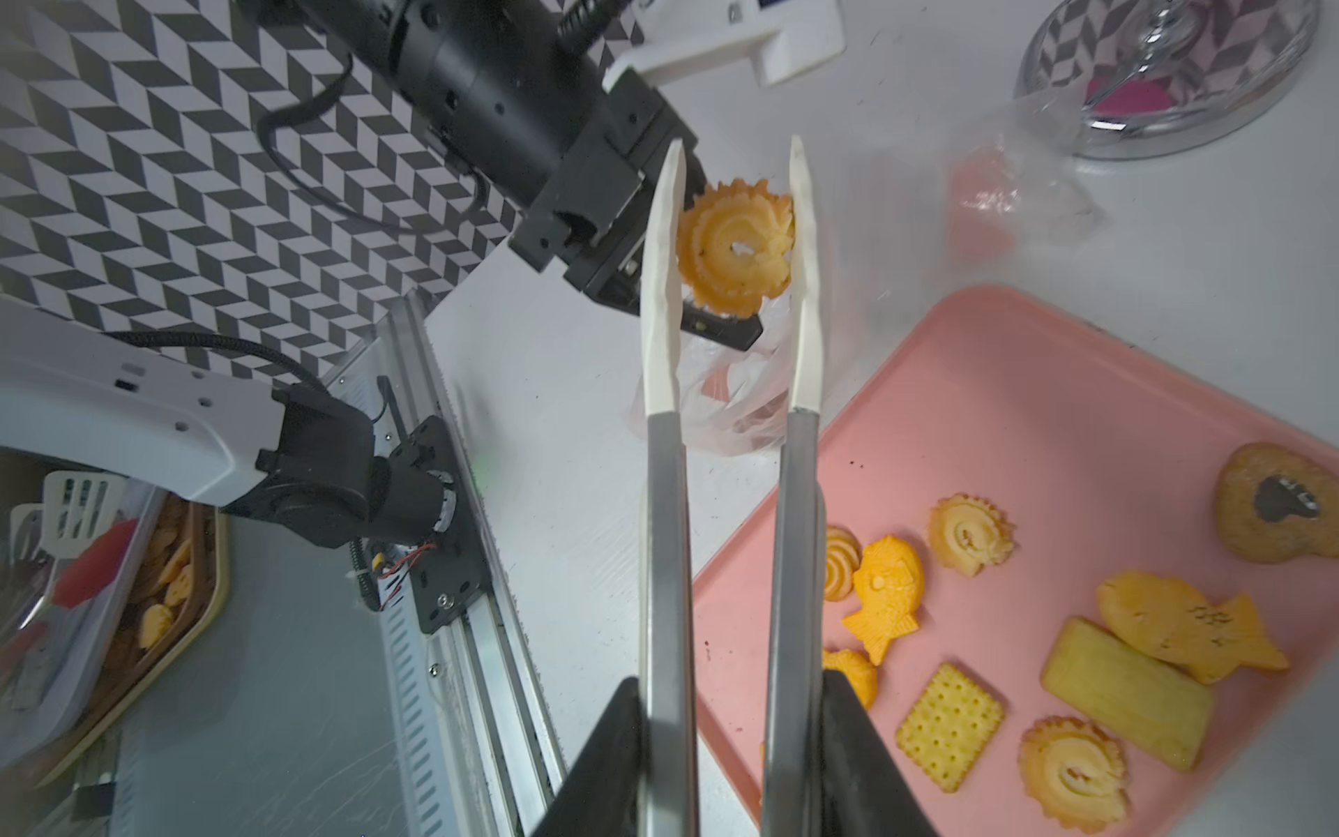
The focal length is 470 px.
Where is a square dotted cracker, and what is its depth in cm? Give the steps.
Location: (949, 725)
Opposite edges: (921, 768), (978, 683)
Size in the image = √((978 − 921)² + (768 − 683)²) = 102 px
Real size ≈ 4.7 cm
Distance from the camera = focal length × real size ÷ size in the image = 470 × 4.7 ÷ 102 = 21.7 cm
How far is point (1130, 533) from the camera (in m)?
0.233
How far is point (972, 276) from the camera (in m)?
0.316
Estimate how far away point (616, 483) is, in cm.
36.8
